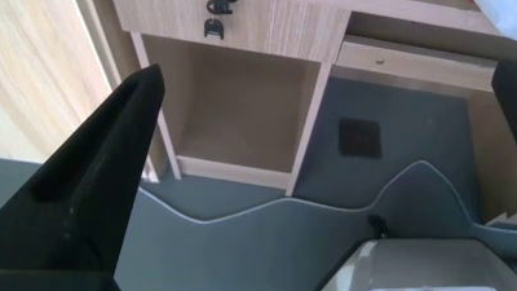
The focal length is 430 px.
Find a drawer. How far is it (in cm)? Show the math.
Position in the image: (279, 27)
Endpoints: (113, 0), (342, 37)
Size in the image = √((342 − 113)² + (37 − 0)²) = 232 px
Actual size ≈ 28.6 cm
Depth = focal length × actual size ÷ size in the image = 430 × 28.6 ÷ 232 = 53.0 cm
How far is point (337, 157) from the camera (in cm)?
110.2
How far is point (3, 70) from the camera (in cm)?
65.7
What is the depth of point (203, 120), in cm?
100.1
